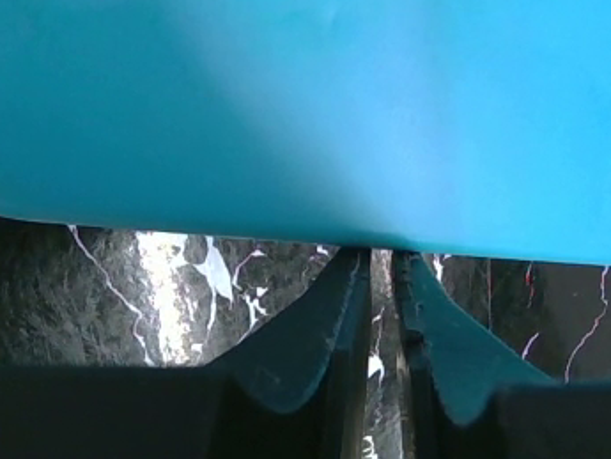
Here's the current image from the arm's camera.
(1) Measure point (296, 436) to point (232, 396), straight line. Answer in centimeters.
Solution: 1.9 cm
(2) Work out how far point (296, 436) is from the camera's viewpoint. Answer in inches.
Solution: 2.3 in
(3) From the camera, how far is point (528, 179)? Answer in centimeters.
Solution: 15.0 cm
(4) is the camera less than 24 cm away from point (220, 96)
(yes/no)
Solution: yes
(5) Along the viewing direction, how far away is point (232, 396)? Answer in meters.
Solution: 0.042 m
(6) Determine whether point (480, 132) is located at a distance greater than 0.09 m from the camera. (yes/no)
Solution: yes
